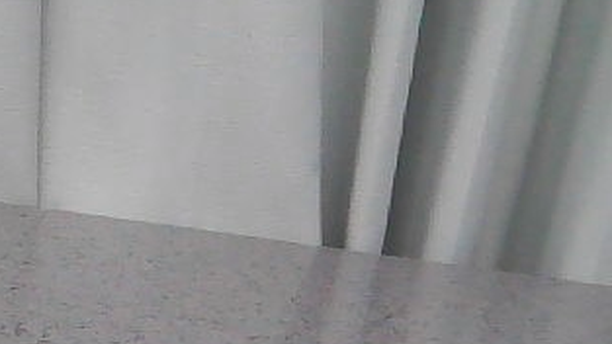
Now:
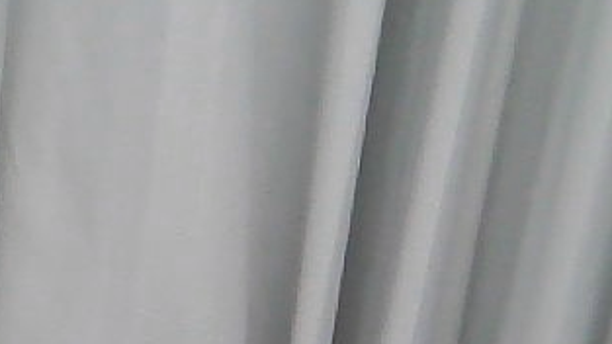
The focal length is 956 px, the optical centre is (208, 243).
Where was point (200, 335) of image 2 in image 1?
[272, 50]
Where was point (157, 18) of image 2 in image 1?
out of view
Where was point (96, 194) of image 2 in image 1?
out of view
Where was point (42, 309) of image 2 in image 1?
[102, 30]
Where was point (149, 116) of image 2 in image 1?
out of view
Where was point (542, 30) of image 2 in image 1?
out of view
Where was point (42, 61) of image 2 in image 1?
out of view
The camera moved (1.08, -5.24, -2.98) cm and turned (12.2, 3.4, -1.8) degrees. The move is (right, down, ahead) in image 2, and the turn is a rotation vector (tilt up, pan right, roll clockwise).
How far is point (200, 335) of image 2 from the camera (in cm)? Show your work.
Match in image 1: (272, 50)
Lens distortion: small
With the camera's turn undone = (272, 50) rotated by (-12.2, -3.4, 1.8) degrees = (217, 258)
Shift in y = 258 − 335 = -77 px
Pixels from centre = 258 − 243 = 15 px
Depth = (focal length × move down − pixels from centre × move ahead) ÷ shift = (956 × (-5.24) − 15 × (-2.98)) ÷ (-77) = (-5009.44 − (-44.7)) ÷ (-77) = -4964.74 ÷ (-77) = 64.5 cm
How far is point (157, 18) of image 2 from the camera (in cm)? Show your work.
Match in image 1: out of view, so can't triangulate
Estimated depth ≈ 61.9 cm
